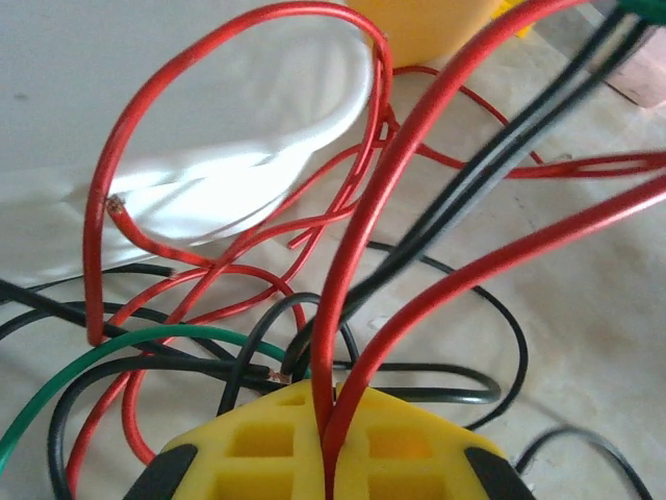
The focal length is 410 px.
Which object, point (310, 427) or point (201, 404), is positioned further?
point (201, 404)

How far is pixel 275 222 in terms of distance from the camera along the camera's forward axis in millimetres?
164

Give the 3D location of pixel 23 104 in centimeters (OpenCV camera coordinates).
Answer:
(-11.1, -5.4, 14.8)

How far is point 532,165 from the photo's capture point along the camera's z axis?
244 mm

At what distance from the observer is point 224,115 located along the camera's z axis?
17.6 cm

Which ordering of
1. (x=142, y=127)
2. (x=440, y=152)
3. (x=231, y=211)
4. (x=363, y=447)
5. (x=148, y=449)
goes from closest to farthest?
(x=363, y=447) → (x=148, y=449) → (x=231, y=211) → (x=142, y=127) → (x=440, y=152)

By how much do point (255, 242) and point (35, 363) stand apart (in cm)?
7.6

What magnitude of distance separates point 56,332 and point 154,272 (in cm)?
3.3

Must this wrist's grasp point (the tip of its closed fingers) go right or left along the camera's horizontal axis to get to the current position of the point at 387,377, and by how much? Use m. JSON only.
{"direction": "right", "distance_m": 0.022}

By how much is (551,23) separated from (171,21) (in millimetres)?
334

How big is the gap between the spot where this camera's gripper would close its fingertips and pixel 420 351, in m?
0.075

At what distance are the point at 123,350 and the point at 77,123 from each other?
90 millimetres

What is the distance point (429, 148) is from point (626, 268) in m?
0.133

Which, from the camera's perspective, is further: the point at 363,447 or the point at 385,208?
the point at 385,208

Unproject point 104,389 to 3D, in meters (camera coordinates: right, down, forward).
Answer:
(-0.064, 0.039, 0.118)

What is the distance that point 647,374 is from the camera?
0.195m

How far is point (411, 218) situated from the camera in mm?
191

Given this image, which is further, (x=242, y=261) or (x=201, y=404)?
(x=242, y=261)

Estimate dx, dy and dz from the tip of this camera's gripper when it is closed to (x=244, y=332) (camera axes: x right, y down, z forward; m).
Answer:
(-0.029, -0.007, 0.045)

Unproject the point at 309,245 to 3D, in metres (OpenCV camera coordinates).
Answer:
(-0.006, -0.003, 0.161)

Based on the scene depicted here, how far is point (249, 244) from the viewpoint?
150 millimetres

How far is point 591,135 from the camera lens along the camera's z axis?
0.287m

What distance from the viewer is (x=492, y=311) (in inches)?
7.12

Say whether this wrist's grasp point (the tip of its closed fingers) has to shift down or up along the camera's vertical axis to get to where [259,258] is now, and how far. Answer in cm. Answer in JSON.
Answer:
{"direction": "up", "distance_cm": 3.2}

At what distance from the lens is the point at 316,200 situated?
17.7 cm

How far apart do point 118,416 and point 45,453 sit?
0.018 meters

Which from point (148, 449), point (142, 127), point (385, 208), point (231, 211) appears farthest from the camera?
point (385, 208)
